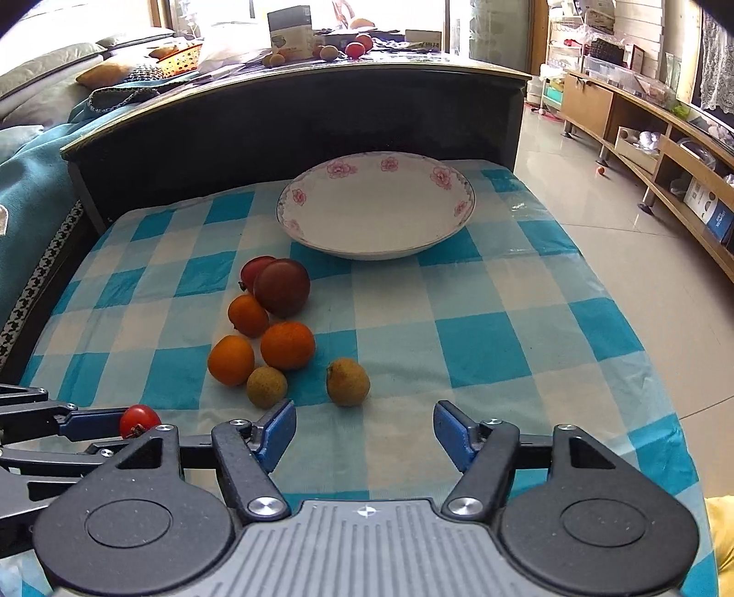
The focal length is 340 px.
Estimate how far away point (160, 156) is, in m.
0.329
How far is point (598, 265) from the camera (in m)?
0.709
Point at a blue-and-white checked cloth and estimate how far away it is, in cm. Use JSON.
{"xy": [482, 345], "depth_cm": 21.1}
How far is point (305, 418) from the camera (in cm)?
18.9
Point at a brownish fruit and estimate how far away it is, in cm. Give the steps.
Position in the image: (347, 382)
Endpoints: (348, 357), (348, 407)
Apparent span = 407 − 357 = 50 px
Real span ≈ 2.7 cm
Depth = focal length × real span / apparent span = 340 × 2.7 / 50 = 18.4 cm
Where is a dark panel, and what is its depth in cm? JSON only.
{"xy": [275, 124], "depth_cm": 32.3}
